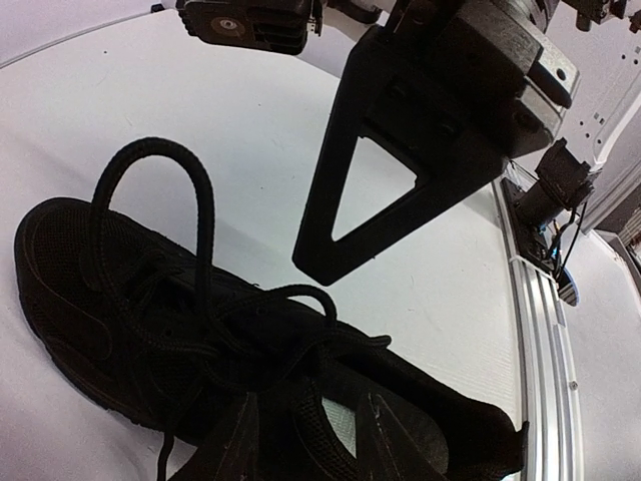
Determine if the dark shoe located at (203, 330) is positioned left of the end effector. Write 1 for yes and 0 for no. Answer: 1
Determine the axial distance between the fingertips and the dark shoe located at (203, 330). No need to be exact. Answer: Around 3 cm
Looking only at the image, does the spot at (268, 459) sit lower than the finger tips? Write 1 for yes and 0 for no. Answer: 1
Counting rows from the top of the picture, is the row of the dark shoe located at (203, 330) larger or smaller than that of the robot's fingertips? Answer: Smaller
